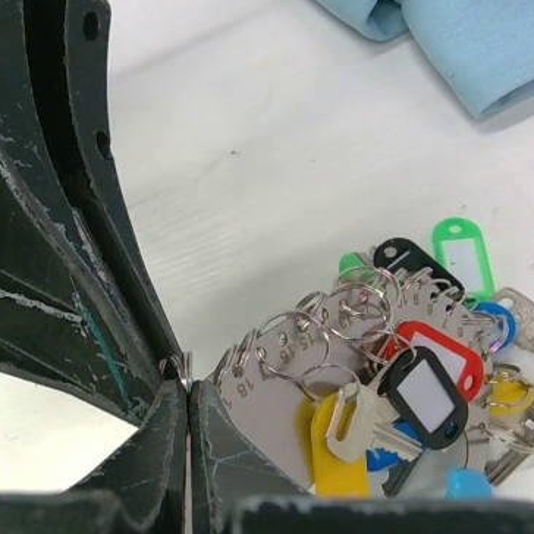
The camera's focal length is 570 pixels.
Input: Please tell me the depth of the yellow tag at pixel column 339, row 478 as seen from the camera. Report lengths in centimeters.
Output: Approx. 18 centimeters
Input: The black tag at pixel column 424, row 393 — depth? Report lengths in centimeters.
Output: Approx. 19 centimeters
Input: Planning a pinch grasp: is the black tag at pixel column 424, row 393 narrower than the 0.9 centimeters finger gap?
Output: Nope
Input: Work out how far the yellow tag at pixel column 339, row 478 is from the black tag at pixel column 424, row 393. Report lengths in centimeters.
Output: Approx. 4 centimeters
